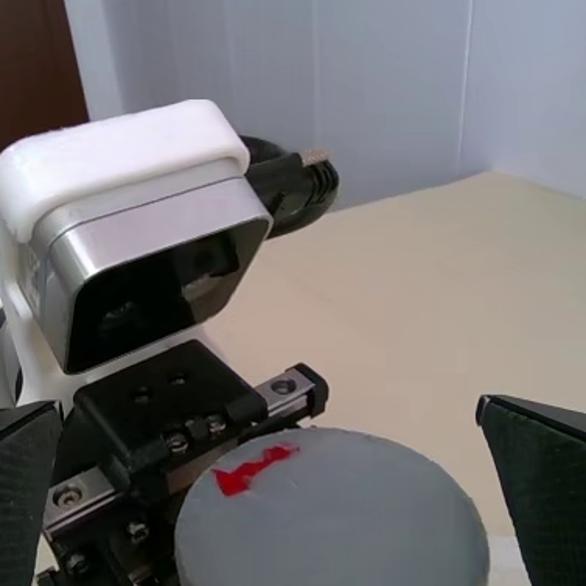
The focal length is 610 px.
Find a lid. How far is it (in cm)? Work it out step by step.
Pixel: (334, 551)
Edges: (176, 561), (487, 561)
Span in pixels = 487 - 176 = 311 px
Actual span ≈ 4.4 cm
Distance from the camera = focal length × actual span / span in pixels = 610 × 4.4 / 311 = 8.6 cm
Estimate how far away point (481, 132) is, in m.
0.850
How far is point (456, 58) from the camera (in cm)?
85.0
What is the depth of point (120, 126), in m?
0.108
